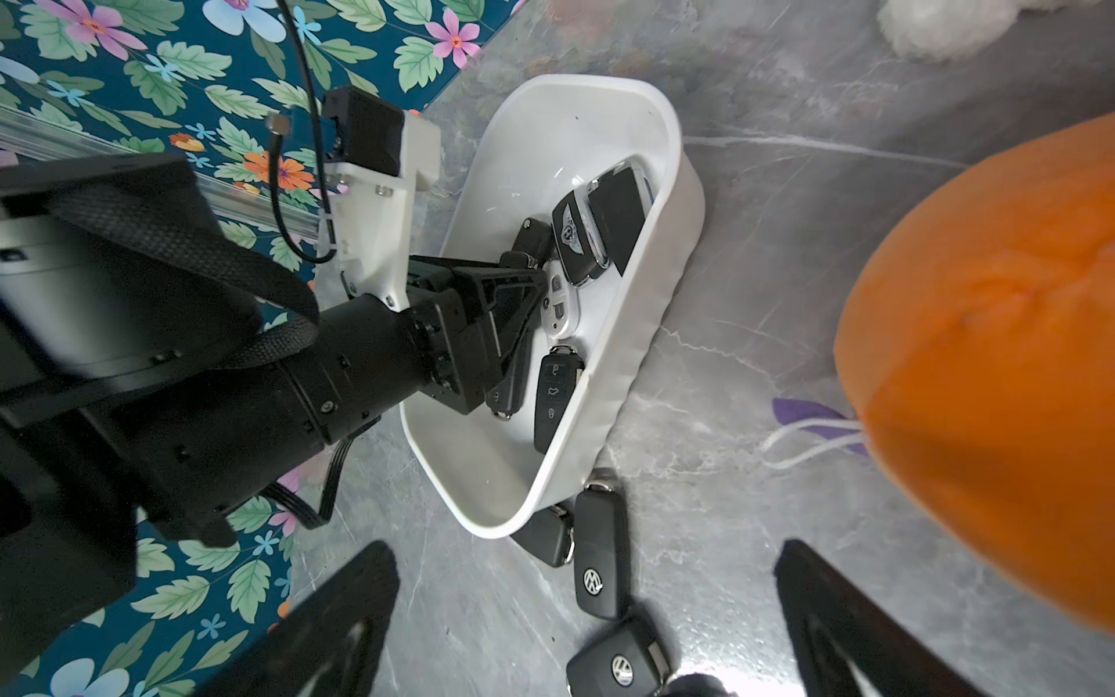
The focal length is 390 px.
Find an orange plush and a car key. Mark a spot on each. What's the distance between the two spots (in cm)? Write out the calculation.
Orange plush: pixel (977, 332), depth ≈ 8.4 cm
Car key: pixel (601, 560), depth ≈ 22.4 cm
Gap in the image plane ≈ 13.8 cm
Depth gap = 22.4 - 8.4 = 14.0 cm
Straight-line distance = √(gap in the image plane² + depth gap²) = √(13.8² + 14.0²) = 19.7 cm
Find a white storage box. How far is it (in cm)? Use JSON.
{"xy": [571, 124], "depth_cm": 26.4}
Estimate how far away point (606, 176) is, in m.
0.253
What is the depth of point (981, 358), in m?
0.084
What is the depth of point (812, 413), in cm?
18.2
